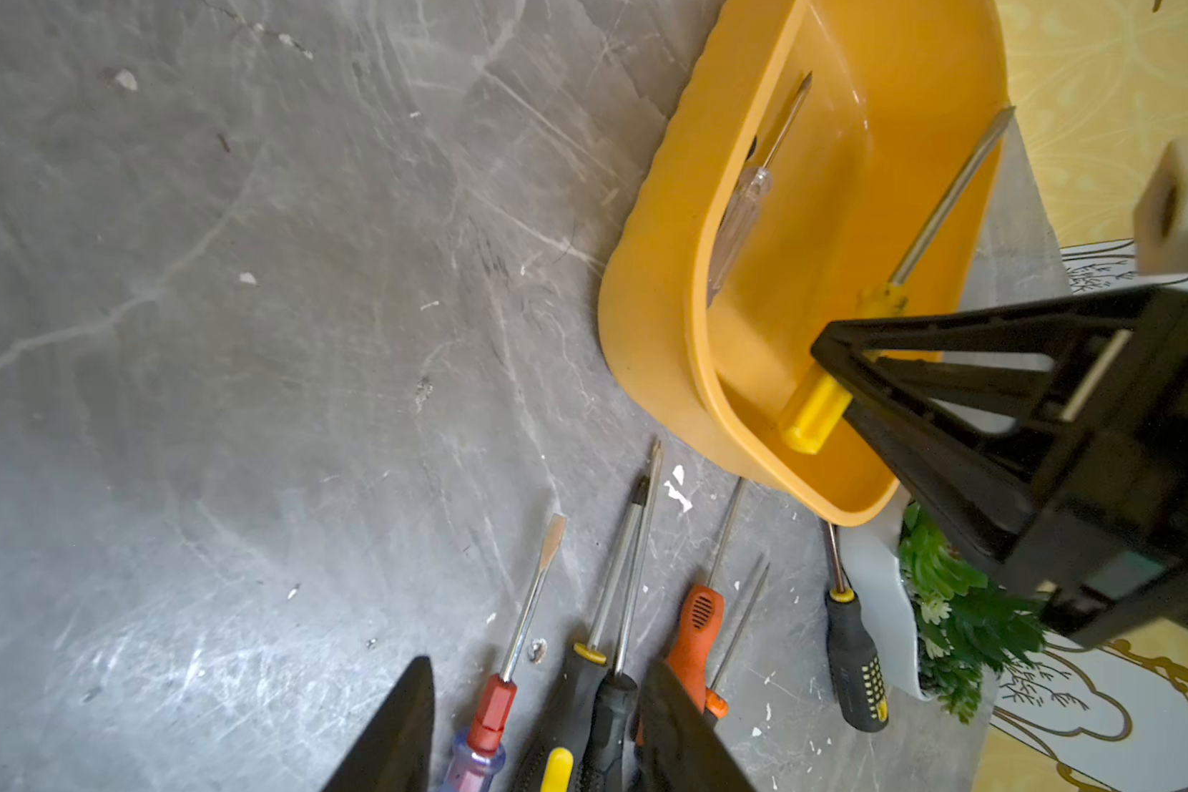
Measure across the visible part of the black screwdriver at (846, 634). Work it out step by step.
Actual span: about 12.3 cm
Edge pixels: (825, 540), (869, 731)
Apparent span = sqrt((869 - 825)^2 + (731 - 540)^2) = 196 px
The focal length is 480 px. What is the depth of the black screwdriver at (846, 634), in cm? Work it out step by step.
Distance = focal length * actual span / apparent span = 480 * 12.3 / 196 = 30.1 cm
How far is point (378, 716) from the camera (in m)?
0.078
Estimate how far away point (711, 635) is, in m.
0.235
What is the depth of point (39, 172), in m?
0.115
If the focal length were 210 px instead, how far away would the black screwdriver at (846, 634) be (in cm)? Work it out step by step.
Distance = focal length * actual span / apparent span = 210 * 12.3 / 196 = 13.2 cm
